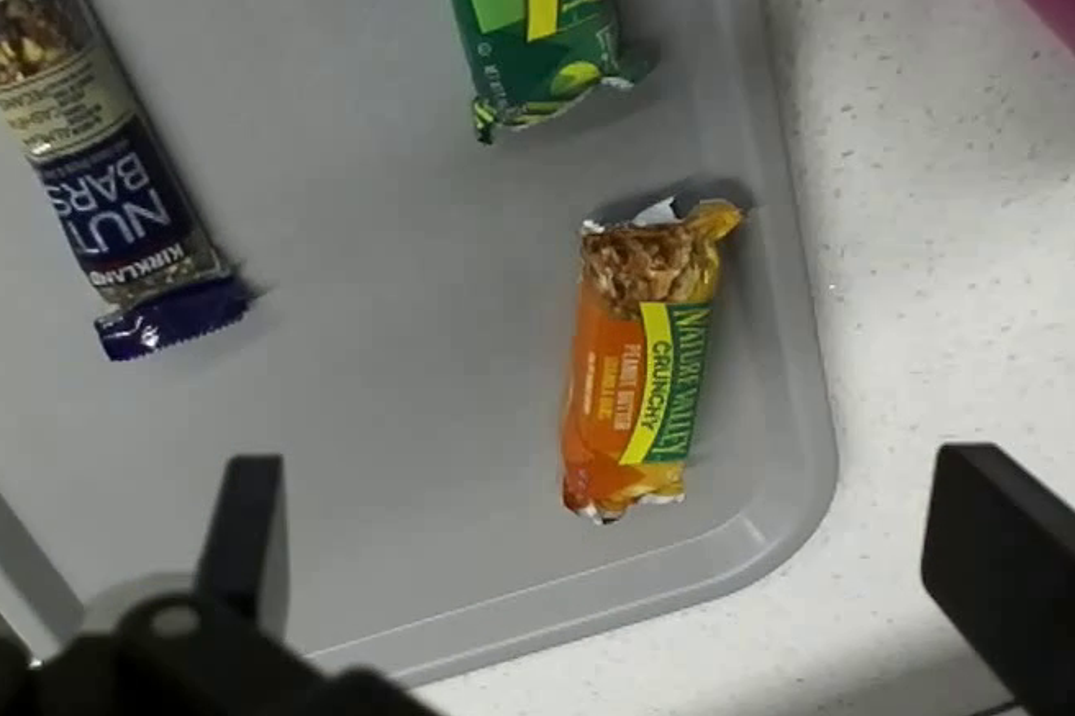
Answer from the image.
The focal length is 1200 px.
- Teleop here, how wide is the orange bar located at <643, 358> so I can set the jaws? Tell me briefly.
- 43 mm, roughly.
